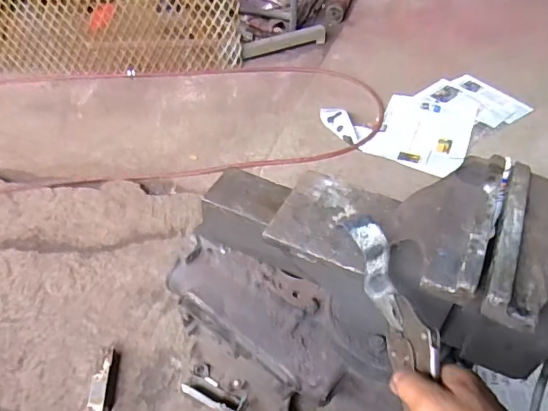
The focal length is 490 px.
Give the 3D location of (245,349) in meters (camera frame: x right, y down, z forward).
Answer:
(-0.041, 0.210, 0.718)

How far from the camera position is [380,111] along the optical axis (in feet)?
5.394

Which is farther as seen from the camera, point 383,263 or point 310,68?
point 310,68

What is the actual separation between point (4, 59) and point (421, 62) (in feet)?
5.104

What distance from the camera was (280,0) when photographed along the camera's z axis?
2.181 meters

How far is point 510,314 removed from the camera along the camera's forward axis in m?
0.416

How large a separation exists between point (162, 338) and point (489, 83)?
151.5cm

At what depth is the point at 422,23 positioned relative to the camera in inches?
83.78

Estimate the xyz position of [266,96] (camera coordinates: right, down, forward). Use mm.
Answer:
(-26, -376, 1712)

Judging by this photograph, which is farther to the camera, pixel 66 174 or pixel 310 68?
pixel 310 68

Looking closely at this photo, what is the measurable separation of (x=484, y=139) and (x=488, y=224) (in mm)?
1210

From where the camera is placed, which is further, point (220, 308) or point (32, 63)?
point (32, 63)

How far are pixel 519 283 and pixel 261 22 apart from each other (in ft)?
6.227

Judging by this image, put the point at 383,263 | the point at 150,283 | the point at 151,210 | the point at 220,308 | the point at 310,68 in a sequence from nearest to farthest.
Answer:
the point at 383,263 → the point at 220,308 → the point at 150,283 → the point at 151,210 → the point at 310,68

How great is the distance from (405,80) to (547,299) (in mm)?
1538

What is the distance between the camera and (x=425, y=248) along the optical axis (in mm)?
461

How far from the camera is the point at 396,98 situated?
1713mm

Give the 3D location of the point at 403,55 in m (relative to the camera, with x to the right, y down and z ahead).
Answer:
(0.506, -0.587, 1.941)

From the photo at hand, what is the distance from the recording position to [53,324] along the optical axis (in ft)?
3.393

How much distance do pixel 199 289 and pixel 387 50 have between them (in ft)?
4.991

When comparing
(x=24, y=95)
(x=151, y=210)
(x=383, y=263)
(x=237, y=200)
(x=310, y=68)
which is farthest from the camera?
(x=310, y=68)

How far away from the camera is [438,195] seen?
1.700 ft

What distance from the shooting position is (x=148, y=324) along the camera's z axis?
1033mm
